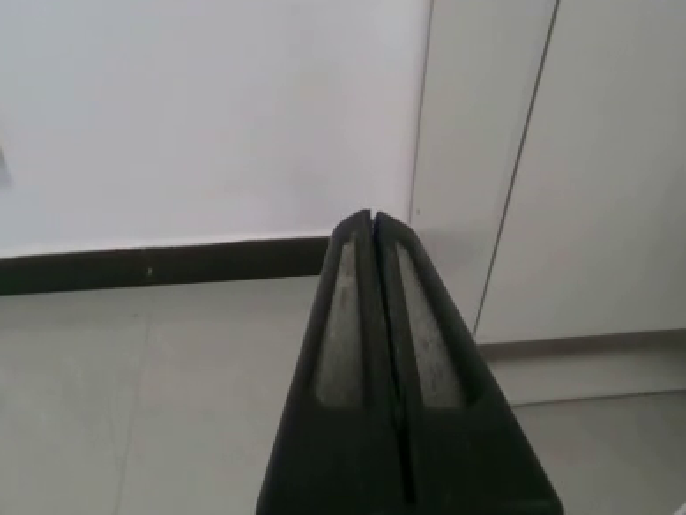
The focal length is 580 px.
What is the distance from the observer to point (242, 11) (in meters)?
0.519

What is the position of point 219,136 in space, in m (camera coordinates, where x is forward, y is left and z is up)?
(0.587, 0.126, 0.123)

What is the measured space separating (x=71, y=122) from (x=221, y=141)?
0.476 ft

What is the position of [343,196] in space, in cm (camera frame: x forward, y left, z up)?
(65.5, 0.1, 6.9)

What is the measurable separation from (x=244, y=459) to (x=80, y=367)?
209 mm

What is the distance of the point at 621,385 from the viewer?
61.6cm

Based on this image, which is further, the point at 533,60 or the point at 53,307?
the point at 53,307

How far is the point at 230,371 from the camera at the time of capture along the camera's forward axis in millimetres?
610

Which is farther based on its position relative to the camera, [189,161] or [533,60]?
[189,161]

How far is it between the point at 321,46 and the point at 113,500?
1.503 ft

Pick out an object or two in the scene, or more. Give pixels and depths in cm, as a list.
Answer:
- floor (82,408): 57.2 cm

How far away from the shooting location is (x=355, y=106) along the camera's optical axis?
58.9 centimetres

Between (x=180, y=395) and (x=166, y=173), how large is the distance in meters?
0.231

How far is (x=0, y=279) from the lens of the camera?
0.643 meters

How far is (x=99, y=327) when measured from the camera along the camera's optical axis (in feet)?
2.103

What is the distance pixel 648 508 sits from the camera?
530mm

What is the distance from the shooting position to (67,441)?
21.51 inches
